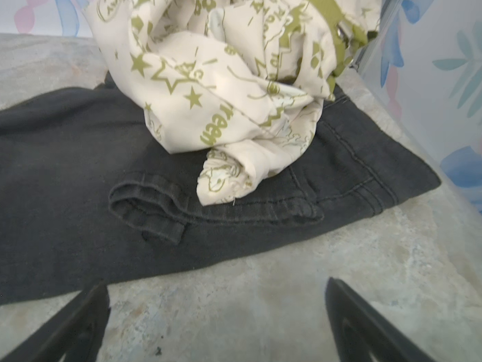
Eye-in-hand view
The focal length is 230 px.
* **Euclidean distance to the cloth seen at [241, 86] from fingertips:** 11.1 centimetres.
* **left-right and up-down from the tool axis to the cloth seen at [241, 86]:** 1.6 centimetres to the right, 6.1 centimetres up.
